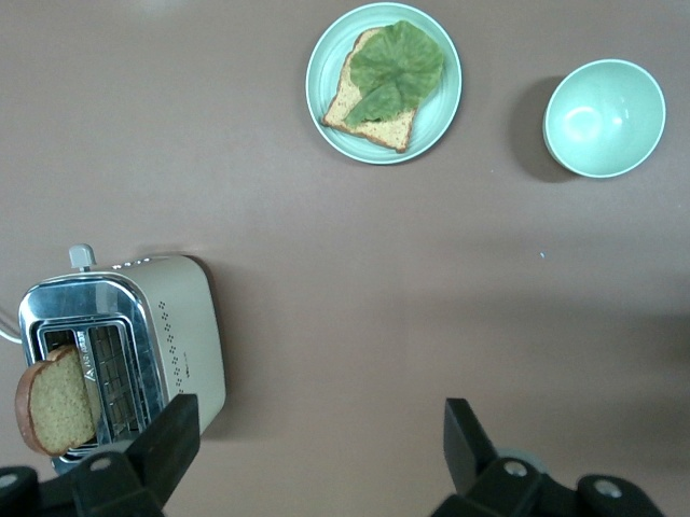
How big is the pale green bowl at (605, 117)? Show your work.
Real span ~ 13.6 cm
Edge pixels: (604, 59), (604, 177)
Span in the image = 177 - 59 = 118 px
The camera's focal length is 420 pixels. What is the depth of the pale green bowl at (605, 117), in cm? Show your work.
Distance from the camera = focal length * real span / span in the image = 420 * 13.6 / 118 = 48.4 cm
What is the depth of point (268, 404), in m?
0.634
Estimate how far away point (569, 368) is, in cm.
58.6
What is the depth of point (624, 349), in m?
0.575
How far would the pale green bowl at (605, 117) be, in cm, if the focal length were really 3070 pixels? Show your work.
Distance from the camera = focal length * real span / span in the image = 3070 * 13.6 / 118 = 353.8 cm
